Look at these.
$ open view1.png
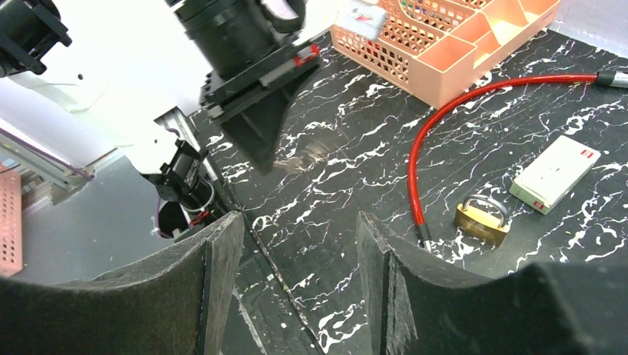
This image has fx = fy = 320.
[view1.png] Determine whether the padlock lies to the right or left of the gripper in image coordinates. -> Right
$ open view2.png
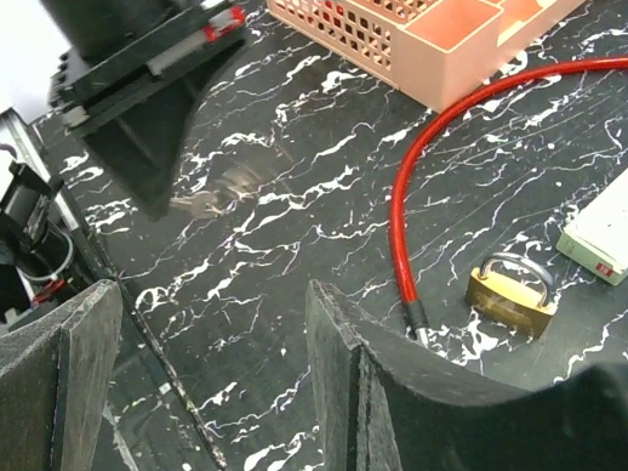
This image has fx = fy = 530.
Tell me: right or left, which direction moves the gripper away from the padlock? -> Left
